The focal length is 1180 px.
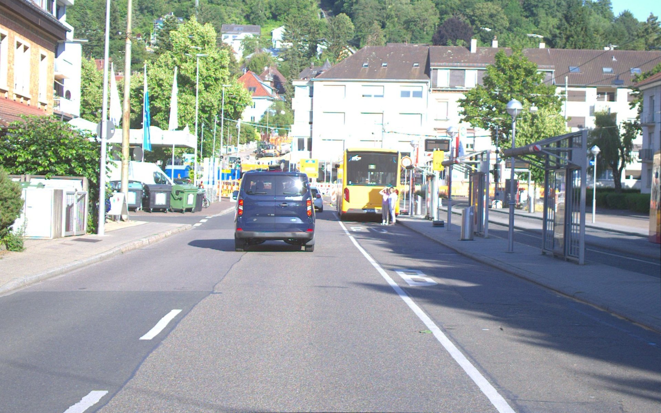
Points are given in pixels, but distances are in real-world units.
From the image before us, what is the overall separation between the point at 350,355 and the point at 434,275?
34.8ft

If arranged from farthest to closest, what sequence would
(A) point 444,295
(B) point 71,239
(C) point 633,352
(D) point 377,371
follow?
(B) point 71,239
(A) point 444,295
(C) point 633,352
(D) point 377,371

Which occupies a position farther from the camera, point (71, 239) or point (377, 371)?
point (71, 239)

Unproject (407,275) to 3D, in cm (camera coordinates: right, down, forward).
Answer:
(142, 132, 2125)

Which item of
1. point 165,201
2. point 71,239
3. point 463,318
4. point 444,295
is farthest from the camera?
point 165,201

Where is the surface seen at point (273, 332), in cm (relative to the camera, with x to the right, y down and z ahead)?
(-60, 140, 1279)

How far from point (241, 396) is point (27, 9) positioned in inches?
1333

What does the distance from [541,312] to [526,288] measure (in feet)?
12.0

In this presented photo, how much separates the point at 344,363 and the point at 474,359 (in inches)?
51.3

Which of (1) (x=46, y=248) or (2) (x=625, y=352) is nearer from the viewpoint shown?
(2) (x=625, y=352)

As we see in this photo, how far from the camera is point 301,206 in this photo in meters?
28.1

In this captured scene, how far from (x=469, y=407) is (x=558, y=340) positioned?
14.4ft

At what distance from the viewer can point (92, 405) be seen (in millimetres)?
8299

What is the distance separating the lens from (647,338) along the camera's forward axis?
516 inches

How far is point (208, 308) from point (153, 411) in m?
7.05

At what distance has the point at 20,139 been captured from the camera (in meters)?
34.2

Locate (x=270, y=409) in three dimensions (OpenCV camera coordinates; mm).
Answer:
(-411, 1453, 8326)

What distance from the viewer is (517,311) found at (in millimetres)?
15537

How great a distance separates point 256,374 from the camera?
977cm

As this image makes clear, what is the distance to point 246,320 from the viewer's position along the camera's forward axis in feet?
46.0

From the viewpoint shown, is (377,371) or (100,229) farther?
(100,229)

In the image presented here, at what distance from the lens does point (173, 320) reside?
45.5ft

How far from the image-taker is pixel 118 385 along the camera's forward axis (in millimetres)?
9230
